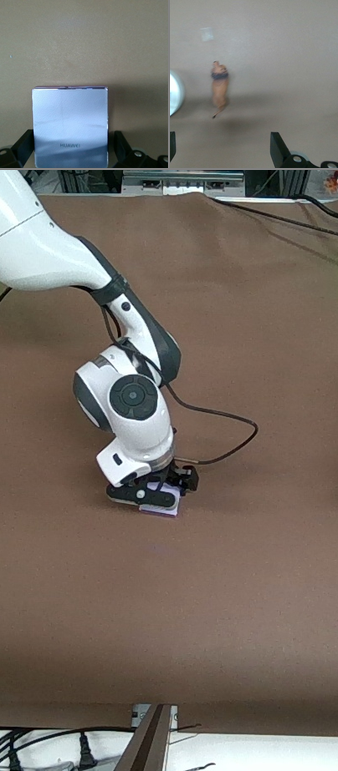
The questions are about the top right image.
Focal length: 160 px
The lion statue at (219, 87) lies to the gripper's left.
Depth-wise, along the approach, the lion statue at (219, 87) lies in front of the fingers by 15.5 centimeters.
